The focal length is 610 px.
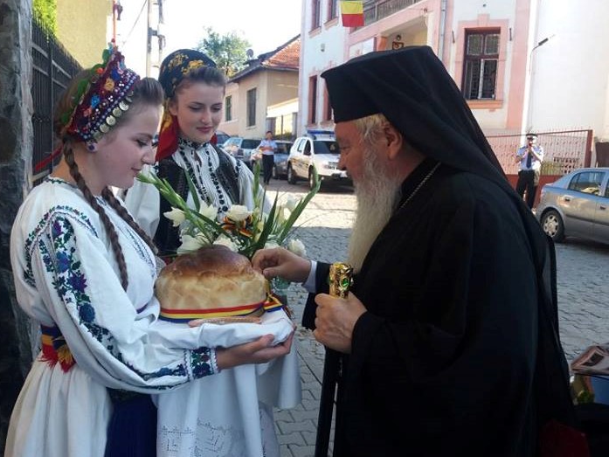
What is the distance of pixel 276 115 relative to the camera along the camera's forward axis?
117 ft

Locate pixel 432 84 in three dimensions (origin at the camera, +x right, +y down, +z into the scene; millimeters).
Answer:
(391, -439, 1860)

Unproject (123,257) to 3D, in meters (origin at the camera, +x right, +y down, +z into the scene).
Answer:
(-0.55, 0.09, 1.85)

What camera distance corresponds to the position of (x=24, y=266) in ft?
5.78

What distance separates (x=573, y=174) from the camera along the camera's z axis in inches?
466

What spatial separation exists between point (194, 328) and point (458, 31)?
19968 mm

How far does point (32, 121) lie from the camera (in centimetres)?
343

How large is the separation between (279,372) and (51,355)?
2.44 feet

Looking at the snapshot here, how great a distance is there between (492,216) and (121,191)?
189cm

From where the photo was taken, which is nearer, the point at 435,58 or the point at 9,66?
the point at 435,58

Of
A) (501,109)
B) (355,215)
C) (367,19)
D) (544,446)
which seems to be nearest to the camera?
(544,446)

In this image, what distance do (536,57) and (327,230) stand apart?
1033 centimetres

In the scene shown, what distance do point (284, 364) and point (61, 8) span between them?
1056 cm

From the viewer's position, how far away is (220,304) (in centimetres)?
189

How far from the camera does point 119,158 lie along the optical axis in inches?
74.1

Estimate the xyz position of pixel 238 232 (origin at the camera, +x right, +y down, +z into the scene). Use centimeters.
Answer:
(-26, 2, 238)

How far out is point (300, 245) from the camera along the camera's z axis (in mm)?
2541

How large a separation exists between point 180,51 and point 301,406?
2665mm

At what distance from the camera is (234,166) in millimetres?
3266

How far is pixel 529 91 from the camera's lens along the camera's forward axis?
61.6ft

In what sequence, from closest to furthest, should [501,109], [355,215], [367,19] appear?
[355,215] < [501,109] < [367,19]

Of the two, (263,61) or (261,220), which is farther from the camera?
(263,61)

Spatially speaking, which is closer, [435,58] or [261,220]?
[435,58]
